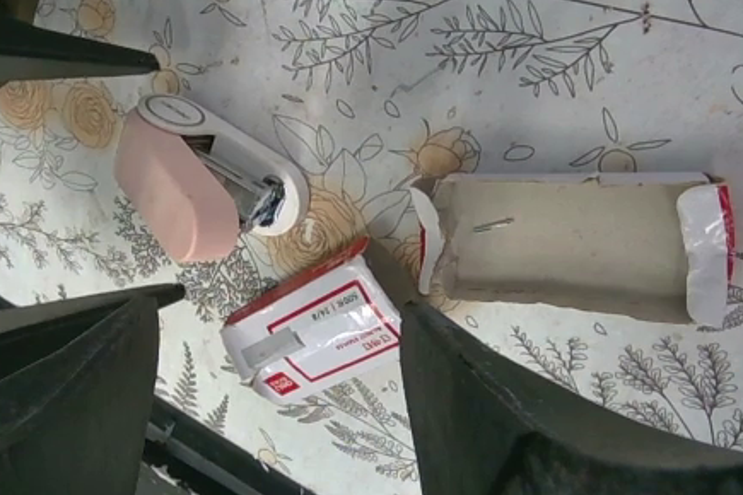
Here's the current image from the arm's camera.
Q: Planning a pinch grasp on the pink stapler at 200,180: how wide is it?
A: 6.1 centimetres
